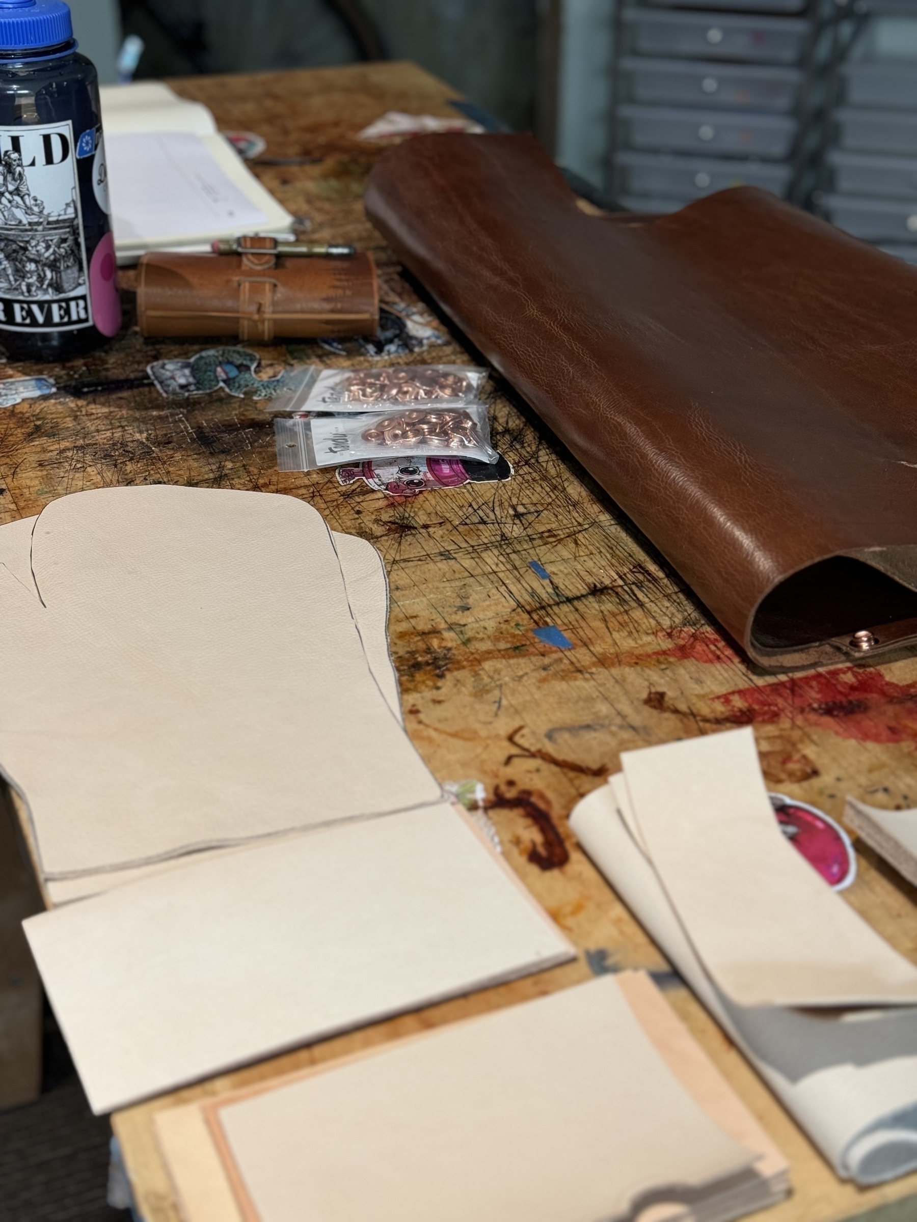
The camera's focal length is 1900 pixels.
Tell me how long the pile of copper rivets at (x=402, y=385) is, end to end. Measure in m.
Answer:
0.076 m
How far off is the brass pen from whoever took this picture in m?
Answer:
1.215 m
Next, the distance between the open notebook at (x=176, y=176) and the brass pen at (x=289, y=249). Measure in m.
Answer:
0.256 m
